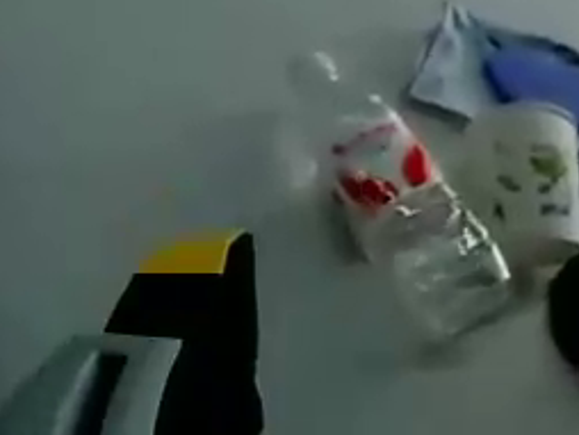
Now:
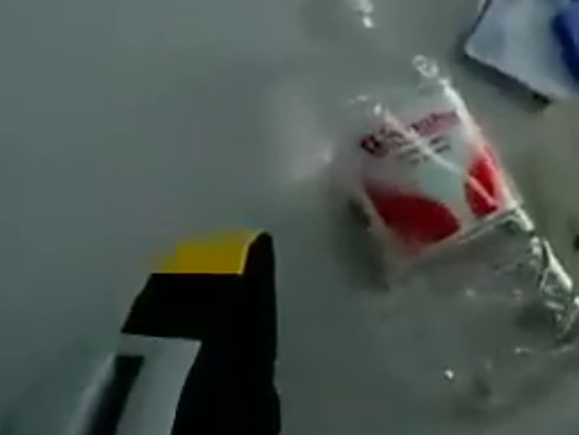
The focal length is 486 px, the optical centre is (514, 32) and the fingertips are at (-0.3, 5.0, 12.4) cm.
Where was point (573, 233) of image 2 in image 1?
[492, 204]
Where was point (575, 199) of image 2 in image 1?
[490, 180]
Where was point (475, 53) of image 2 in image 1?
[418, 95]
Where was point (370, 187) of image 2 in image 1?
[343, 183]
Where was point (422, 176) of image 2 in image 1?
[372, 167]
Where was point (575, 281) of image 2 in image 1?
[497, 237]
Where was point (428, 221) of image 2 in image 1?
[378, 197]
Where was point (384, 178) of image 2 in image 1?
[348, 174]
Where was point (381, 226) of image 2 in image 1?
[354, 209]
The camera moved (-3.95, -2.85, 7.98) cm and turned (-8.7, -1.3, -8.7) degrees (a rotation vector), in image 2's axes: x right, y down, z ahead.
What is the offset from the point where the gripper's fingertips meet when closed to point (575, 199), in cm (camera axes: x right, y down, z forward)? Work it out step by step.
Same point in image 1: (490, 180)
Lens distortion: small
Without the rotation = (490, 180) rotated by (8.7, 1.3, 8.7) degrees = (486, 98)
Disparity in y = 98 − 199 = -101 px
Pixels from centre = 98 − 32 = 66 px
Depth = (focal length × move down − pixels from centre × move ahead) / disparity = (486 × (-2.85) − 66 × 7.98) / (-101) = (-1385.1 − 526.68) / (-101) = -1911.78 / (-101) = 18.9 cm
Right of the camera ≈ 2.5 cm
Down from the camera ≈ 6.8 cm
Offset = (right, down, depth) − fingertips = (2.5, 6.8, 18.9) − (-0.3, 5.0, 12.4) = (2.8, 1.8, 6.5) cm
Is that point where the fingertips would close? no
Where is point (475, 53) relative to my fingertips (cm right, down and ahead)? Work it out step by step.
Same point in image 1: (418, 95)
Lens distortion: small
Without the rotation = (418, 95) rotated by (8.7, 1.3, 8.7) degrees = (427, 7)
Disparity in x = 427 − 475 = -48 px
Pixels from centre = 427 − 514 = -87 px
Depth = (focal length × move right − pixels from centre × move ahead) / disparity = (486 × (-3.95) − (-87) × 7.98) / (-48) = (-1919.7 − (-694.26)) / (-48) = -1225.44 / (-48) = 25.5 cm
Right of the camera = (x − centre x) × depth / focal length = (475 − 514) × 25.5 / 486 = -2.0 cm
Down from the camera = (y − centre y) × depth / focal length = (53 − 32) × 25.5 / 486 = 1.1 cm
Offset = (right, down, depth) − fingertips = (-2.0, 1.1, 25.5) − (-0.3, 5.0, 12.4) = (-1.7, -3.9, 13.1) cm
Is that point where the fingertips would close? no
